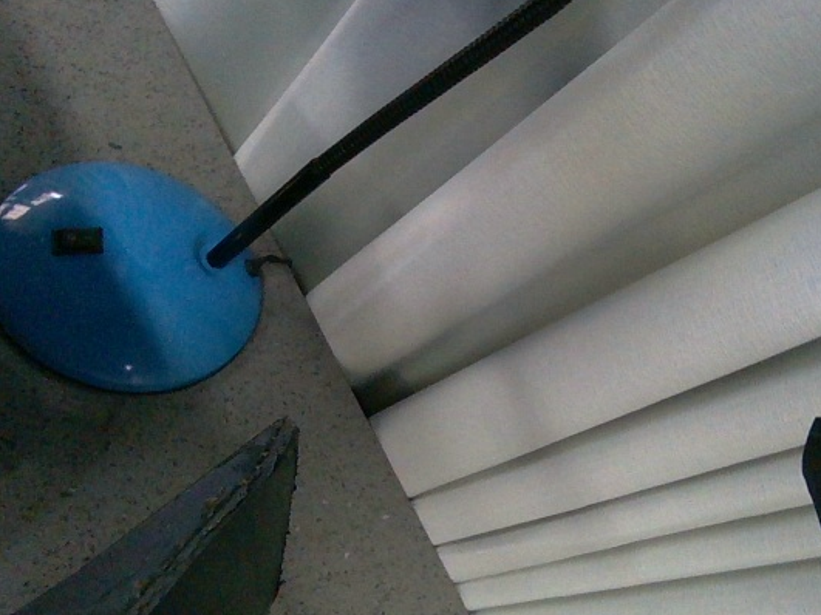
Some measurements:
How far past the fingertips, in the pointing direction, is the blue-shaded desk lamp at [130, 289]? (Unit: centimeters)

It's 20.8 cm.

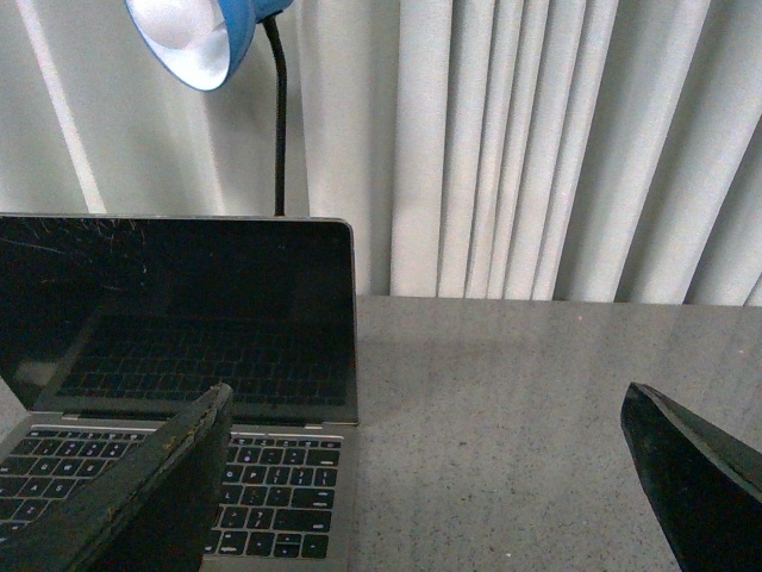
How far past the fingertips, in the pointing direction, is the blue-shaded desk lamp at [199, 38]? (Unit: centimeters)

It's 33.6 cm.

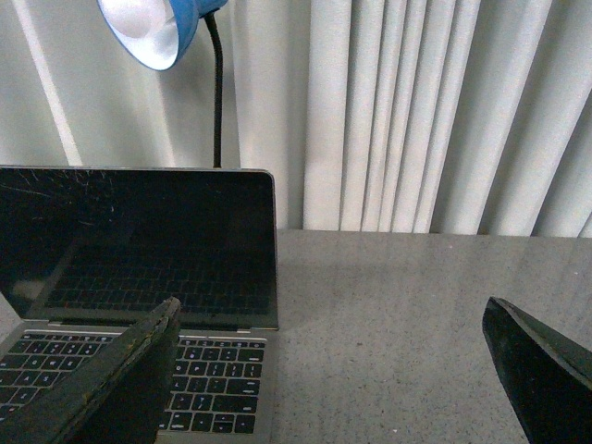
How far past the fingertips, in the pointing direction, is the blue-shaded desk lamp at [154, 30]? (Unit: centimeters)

It's 33.7 cm.

